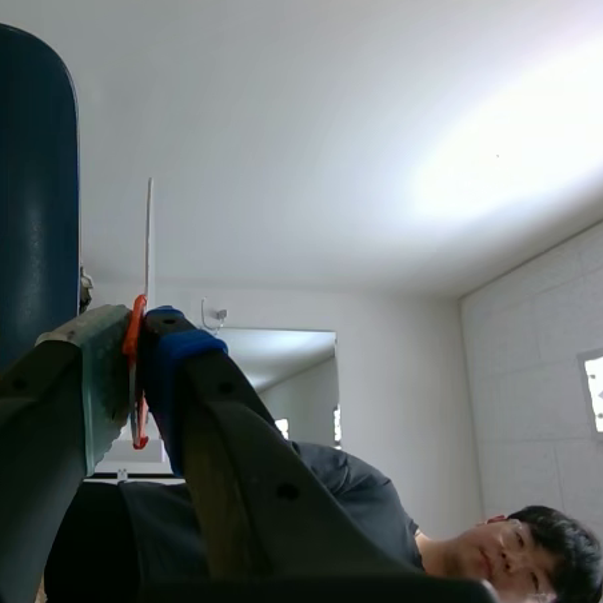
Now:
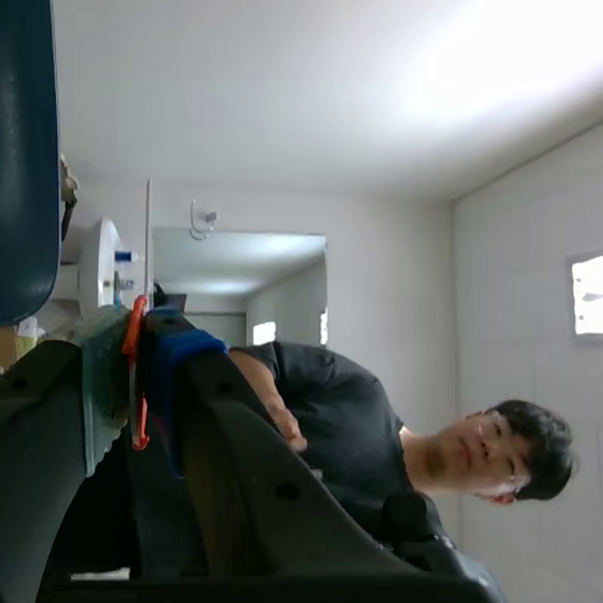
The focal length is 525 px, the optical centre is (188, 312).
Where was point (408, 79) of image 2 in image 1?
[407, 187]
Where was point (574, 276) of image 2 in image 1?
[588, 373]
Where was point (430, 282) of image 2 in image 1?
[442, 378]
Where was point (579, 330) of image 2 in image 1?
[600, 428]
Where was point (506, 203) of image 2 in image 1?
[512, 300]
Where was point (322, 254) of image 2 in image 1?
[332, 349]
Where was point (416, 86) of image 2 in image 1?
[415, 193]
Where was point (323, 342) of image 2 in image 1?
[337, 439]
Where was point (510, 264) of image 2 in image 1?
[522, 361]
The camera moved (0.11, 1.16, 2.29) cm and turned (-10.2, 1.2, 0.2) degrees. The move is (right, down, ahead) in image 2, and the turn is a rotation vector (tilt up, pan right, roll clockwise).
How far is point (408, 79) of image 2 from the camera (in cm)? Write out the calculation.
Match in image 1: (407, 187)
Lens distortion: small
With the camera's turn undone = (407, 187) rotated by (10.2, -1.2, -0.2) degrees = (406, 84)
Parallax in y = 84 - 79 = 5 px, too small to triangulate
Depth by eye ~ 165.9 cm
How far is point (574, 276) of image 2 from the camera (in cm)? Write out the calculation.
Match in image 1: (588, 373)
Lens distortion: too large to triangulate
Depth by eye ~ 191.4 cm
